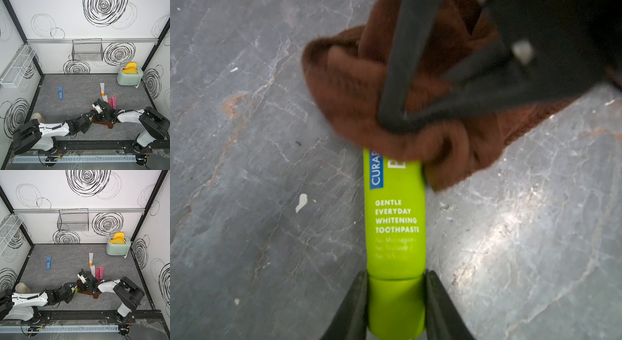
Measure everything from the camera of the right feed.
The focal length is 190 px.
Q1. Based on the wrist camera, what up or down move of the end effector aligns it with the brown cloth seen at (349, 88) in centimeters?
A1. 8.0 cm up

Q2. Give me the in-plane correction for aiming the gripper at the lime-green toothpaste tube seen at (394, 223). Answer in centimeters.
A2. 0.1 cm left / 2.7 cm up

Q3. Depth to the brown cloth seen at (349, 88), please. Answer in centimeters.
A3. 9.1 cm

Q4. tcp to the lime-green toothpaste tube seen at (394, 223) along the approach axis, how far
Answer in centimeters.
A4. 0.7 cm

